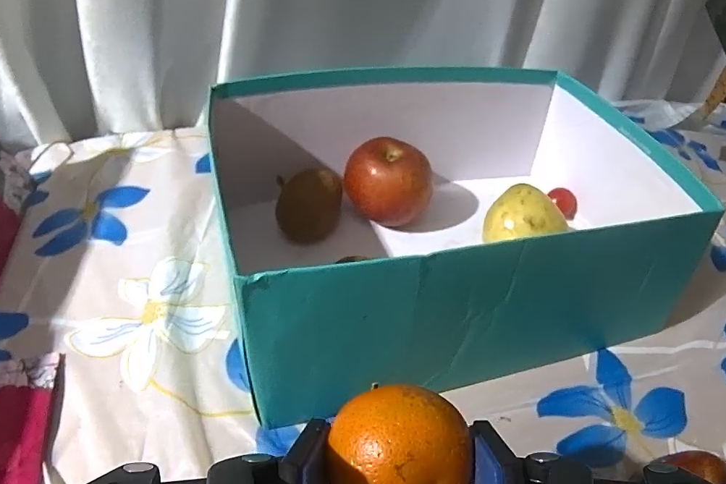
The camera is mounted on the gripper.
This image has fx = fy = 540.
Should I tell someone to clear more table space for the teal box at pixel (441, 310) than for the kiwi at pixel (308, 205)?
yes
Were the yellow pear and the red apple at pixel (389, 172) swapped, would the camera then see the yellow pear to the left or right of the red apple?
left
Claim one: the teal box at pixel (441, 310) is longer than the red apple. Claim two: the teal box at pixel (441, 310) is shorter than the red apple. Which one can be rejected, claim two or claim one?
claim two
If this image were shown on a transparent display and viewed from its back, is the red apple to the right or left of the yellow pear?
right
